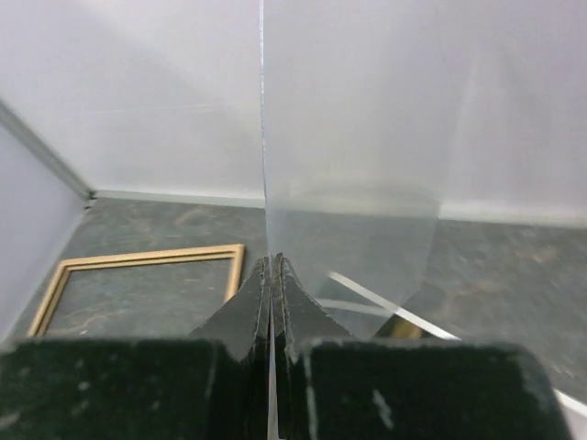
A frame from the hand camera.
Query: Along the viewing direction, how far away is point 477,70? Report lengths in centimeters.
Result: Around 48.9 centimeters
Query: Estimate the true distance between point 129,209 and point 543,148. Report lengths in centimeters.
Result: Around 81.8 centimeters
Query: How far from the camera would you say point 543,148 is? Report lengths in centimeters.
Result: Around 55.4 centimeters
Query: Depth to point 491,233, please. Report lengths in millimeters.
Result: Around 649 millimeters
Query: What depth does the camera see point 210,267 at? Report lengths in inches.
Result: Around 29.9 inches
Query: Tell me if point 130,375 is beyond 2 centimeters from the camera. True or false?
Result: True
